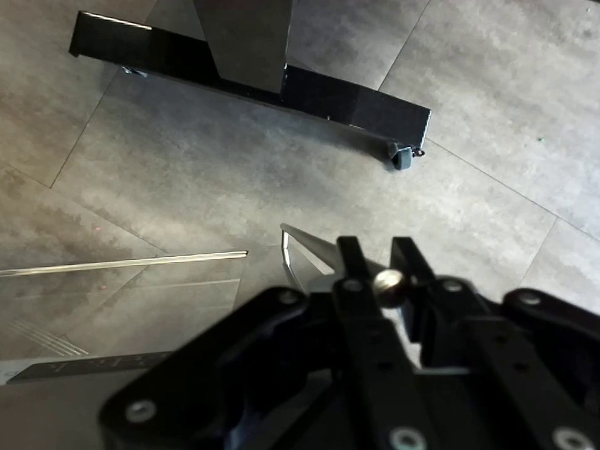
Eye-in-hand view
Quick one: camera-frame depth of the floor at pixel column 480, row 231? Around 0.947 m
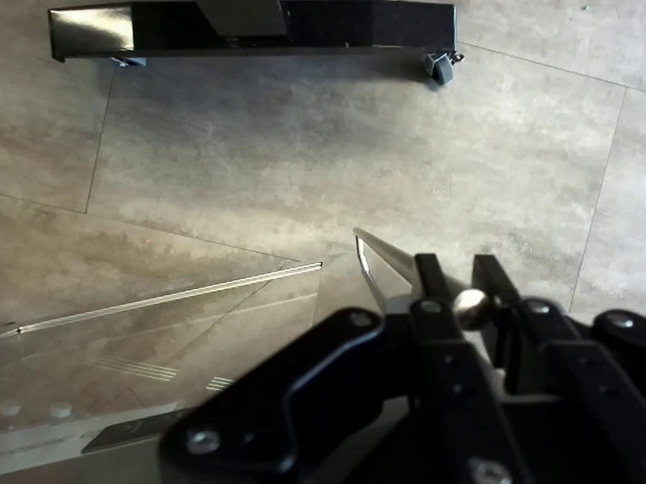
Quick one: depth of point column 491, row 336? Around 0.150 m
